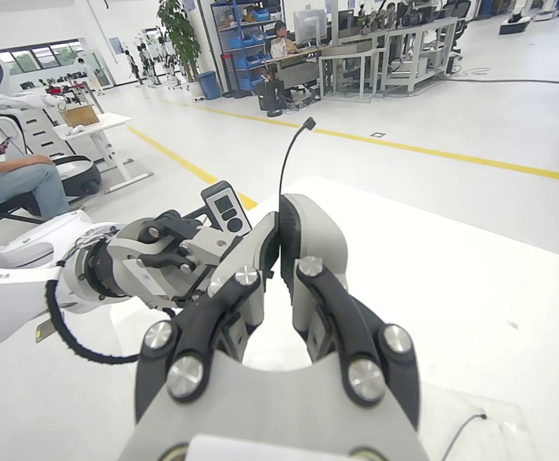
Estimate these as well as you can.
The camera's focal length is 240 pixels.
Input: Does the spot at [412, 114] lie beyond 7 m of the camera?
Output: nope
Input: Does the spot at [481, 287] lie beyond 0.17 m of the camera?
Output: yep
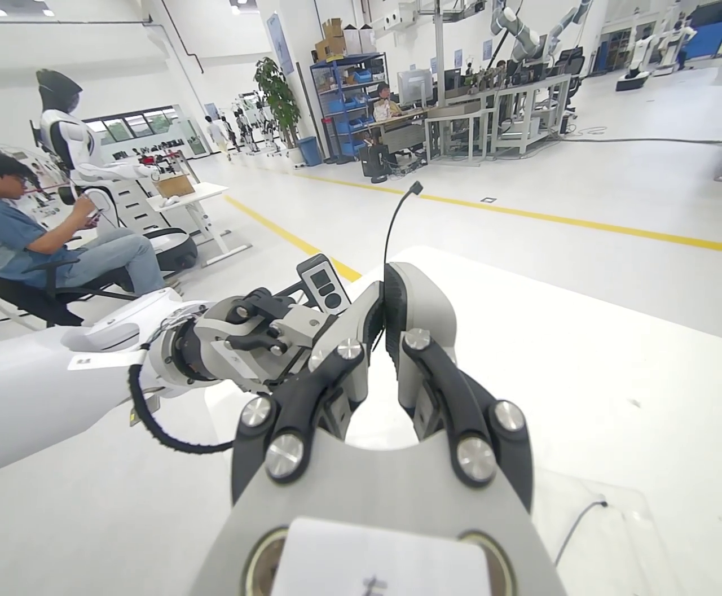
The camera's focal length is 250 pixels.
Input: Does the spot at [204, 157] lie beyond 3 m of the camera?
Output: yep
Input: Does the spot at [541, 115] lie beyond 7 m of the camera?
Output: nope
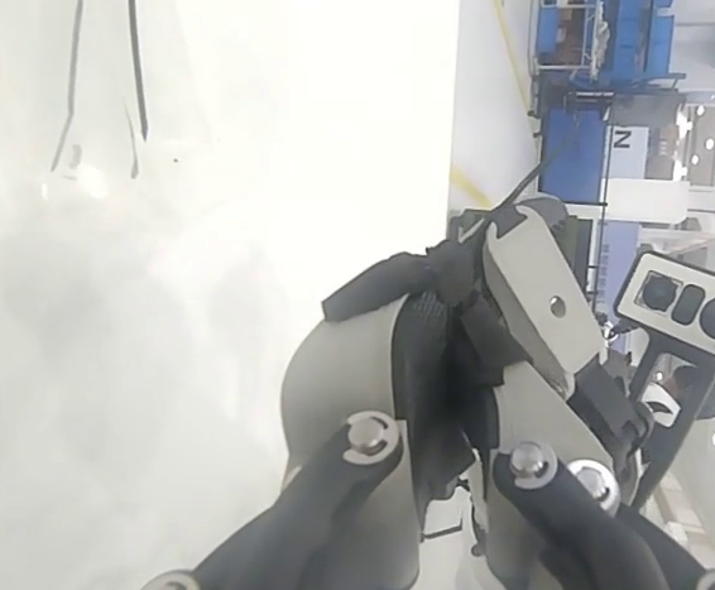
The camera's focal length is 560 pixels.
Input: Does the spot at [195, 401] lie beyond 0.5 m of the camera?
Output: nope
Input: Does the spot at [663, 571] lie beyond 0.03 m of the camera?
Output: yep
